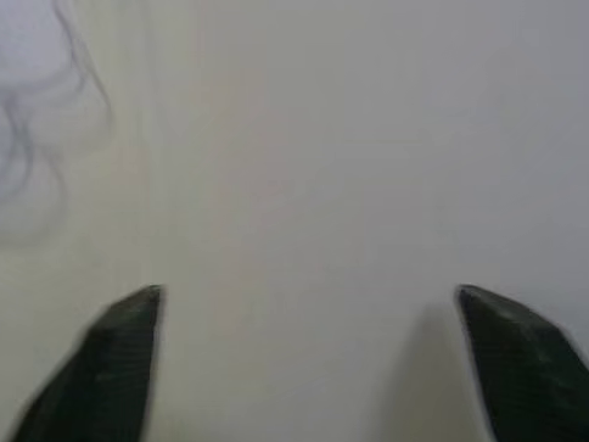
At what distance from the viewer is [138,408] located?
0.09 metres

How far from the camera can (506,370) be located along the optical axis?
88 millimetres

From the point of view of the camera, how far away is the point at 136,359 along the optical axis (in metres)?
0.09

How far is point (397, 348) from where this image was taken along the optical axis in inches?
4.74

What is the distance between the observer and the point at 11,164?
15.0 cm

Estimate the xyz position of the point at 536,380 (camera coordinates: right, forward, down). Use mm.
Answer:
(38, 78, 25)

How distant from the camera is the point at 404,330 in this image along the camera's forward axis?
0.399 feet

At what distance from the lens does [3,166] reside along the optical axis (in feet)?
0.49

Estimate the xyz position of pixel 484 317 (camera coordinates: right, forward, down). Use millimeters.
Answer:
(38, 99, 19)

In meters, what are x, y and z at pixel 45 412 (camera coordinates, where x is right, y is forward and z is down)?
(-0.036, 0.067, 0.027)

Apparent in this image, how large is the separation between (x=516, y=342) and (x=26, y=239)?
13.5 centimetres

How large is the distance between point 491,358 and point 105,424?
2.78 inches

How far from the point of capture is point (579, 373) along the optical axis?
76 millimetres

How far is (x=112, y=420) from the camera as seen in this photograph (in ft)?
0.24

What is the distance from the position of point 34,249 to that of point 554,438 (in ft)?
0.46
